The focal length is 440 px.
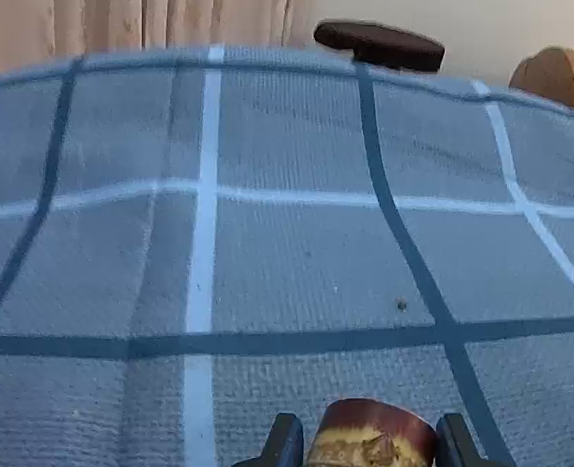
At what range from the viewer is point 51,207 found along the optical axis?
0.23 meters

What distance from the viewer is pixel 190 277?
187 mm

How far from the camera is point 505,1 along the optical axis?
191.0cm

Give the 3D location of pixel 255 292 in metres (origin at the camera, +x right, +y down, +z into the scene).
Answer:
(-0.013, 0.025, 0.184)

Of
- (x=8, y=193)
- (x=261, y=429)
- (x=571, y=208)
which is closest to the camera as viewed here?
(x=261, y=429)

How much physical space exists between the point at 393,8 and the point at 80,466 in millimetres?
2525

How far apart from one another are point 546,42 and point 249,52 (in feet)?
7.69

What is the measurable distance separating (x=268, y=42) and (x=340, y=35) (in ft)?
1.32

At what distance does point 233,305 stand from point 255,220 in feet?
0.20

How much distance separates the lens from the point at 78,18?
3.346 feet

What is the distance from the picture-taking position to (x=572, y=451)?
0.417 ft

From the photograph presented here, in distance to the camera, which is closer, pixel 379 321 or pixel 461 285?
pixel 379 321

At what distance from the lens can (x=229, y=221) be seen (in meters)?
0.22

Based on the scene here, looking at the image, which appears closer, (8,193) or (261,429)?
(261,429)

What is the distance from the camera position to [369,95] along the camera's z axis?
0.29 meters

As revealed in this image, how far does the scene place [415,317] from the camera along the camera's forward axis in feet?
0.60

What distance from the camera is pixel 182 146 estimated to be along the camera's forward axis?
26.3 centimetres

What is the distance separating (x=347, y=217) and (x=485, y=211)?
95mm

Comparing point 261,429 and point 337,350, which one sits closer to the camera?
point 261,429

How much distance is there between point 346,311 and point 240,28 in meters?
1.93

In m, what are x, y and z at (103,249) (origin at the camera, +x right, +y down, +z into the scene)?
(-0.091, 0.004, 0.203)

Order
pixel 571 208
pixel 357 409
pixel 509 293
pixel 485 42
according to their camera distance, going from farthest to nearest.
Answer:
pixel 485 42, pixel 571 208, pixel 509 293, pixel 357 409

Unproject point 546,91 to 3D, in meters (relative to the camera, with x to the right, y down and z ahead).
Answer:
(0.869, -0.543, 1.283)
